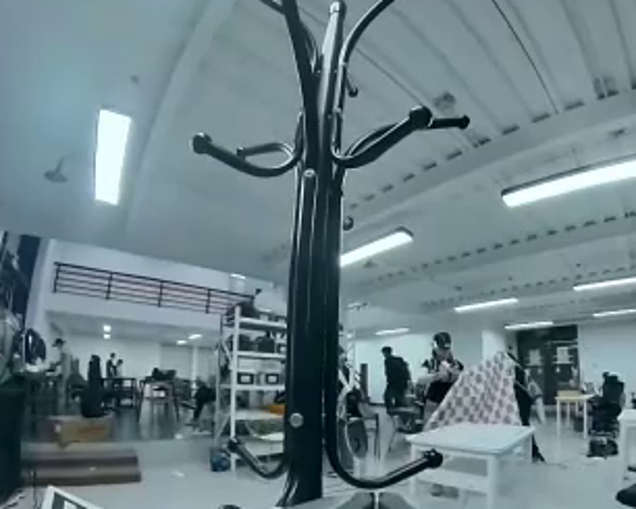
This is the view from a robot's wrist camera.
How far is the spot at pixel <452, 77> from where the picture was taken, in feet? Write numbers in words.
Six feet.
How far is the spot at pixel <497, 146> from where the picture was taken, in feet? Write numbers in words.
Seven feet.
How far is the spot at pixel <605, 150> from where the picture was taken, in feet? Write numbers in words.
Six feet.
How far is the spot at pixel <449, 69> from where the picture was taken, in feet? Write numbers in words.
Six feet.
How far is the spot at pixel <406, 250> from where the picture was taken, in feet? Write numbers in words.
Fourteen feet.
How far is the spot at pixel <601, 277> from where the picture was taken, in feet? Write numbers in words.
Twelve feet.
Work out how far the spot at pixel <192, 88> is from the camera's viewpoint. In feet, please. Write numbers in words.
Seven feet.
How far from the spot at pixel <452, 77> is the spot at pixel <406, 250>, in feet? Write numbers in words.
Nine feet.
